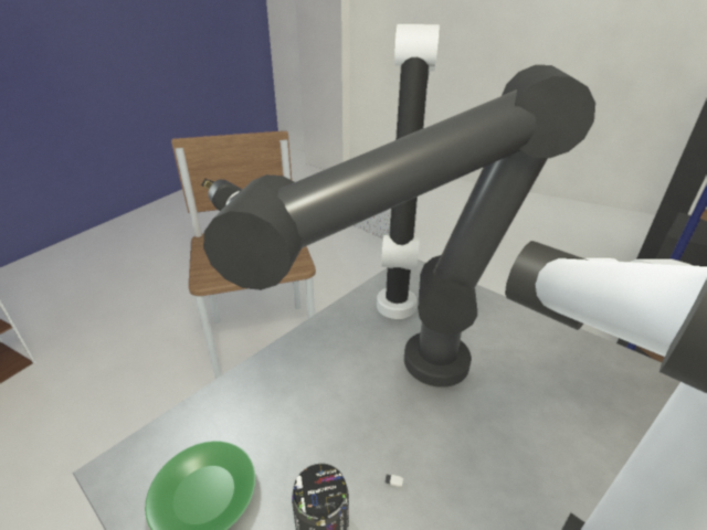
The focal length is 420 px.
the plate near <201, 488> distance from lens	26.5 inches
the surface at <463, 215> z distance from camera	27.8 inches
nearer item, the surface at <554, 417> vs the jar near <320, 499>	the jar near <320, 499>
